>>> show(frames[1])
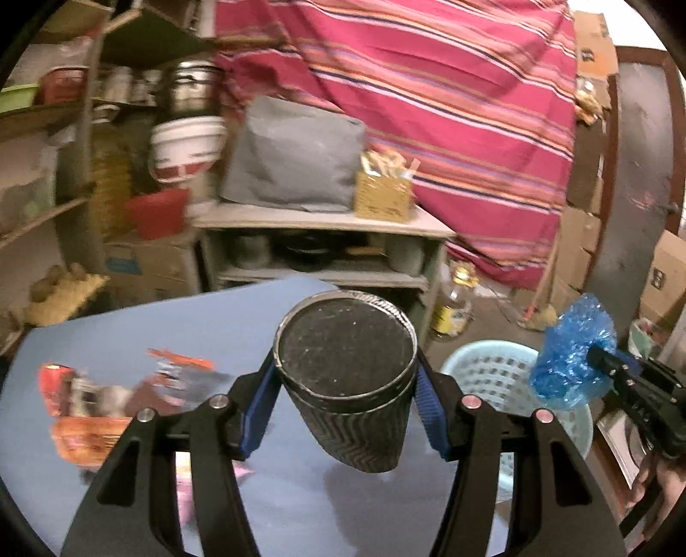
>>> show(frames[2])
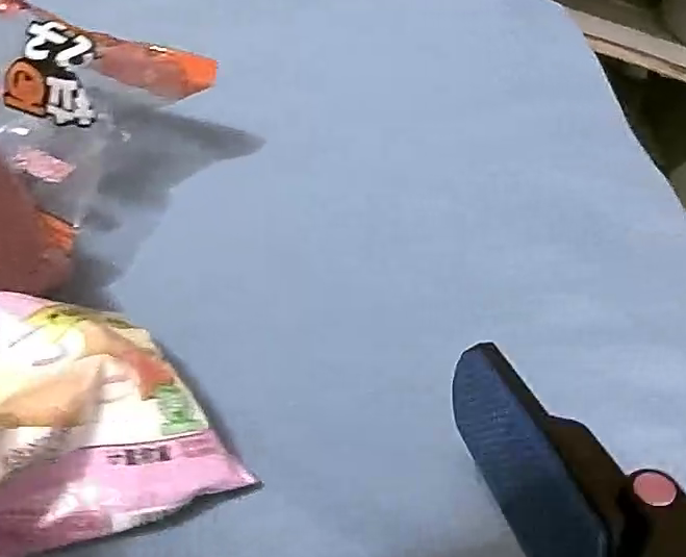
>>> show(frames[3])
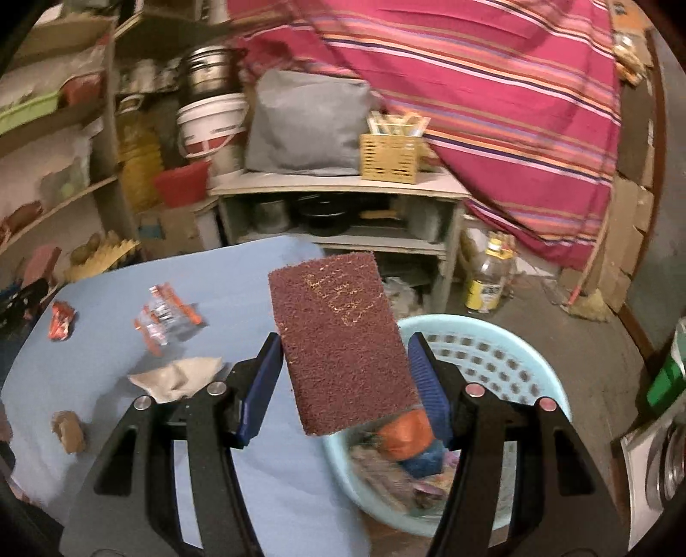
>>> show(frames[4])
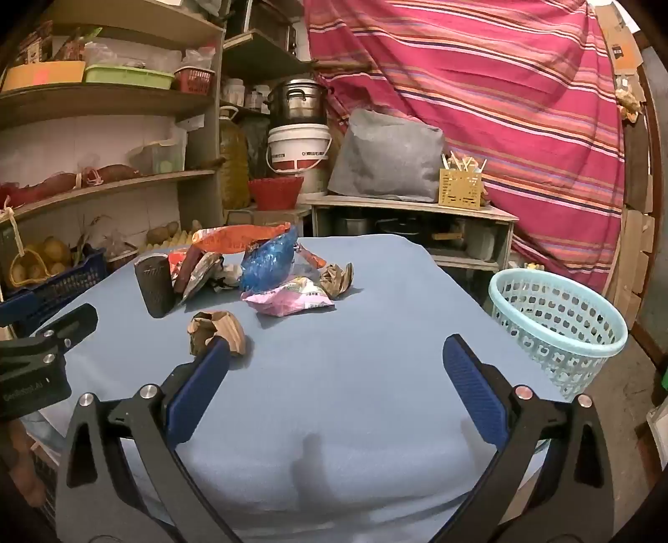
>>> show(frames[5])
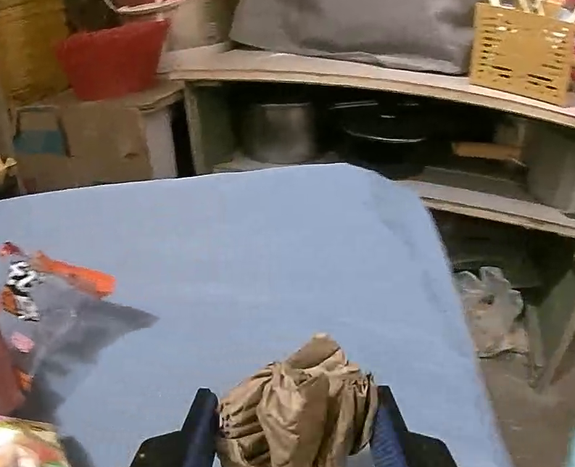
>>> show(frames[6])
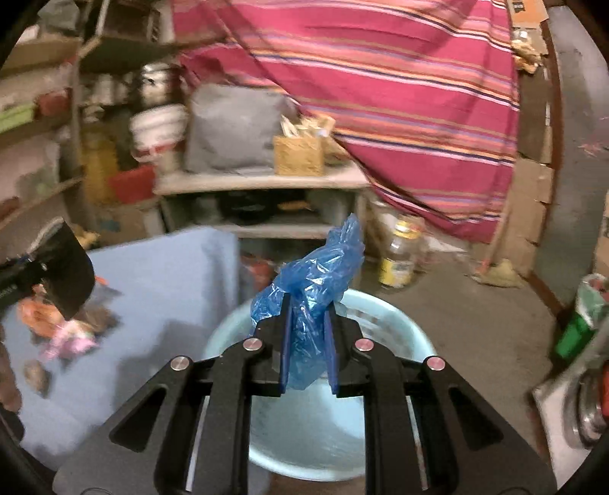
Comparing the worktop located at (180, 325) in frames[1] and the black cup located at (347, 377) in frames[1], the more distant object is the worktop.
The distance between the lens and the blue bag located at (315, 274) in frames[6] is 4.7 inches.
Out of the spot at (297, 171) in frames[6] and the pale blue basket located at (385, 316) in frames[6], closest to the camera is the pale blue basket located at (385, 316) in frames[6].
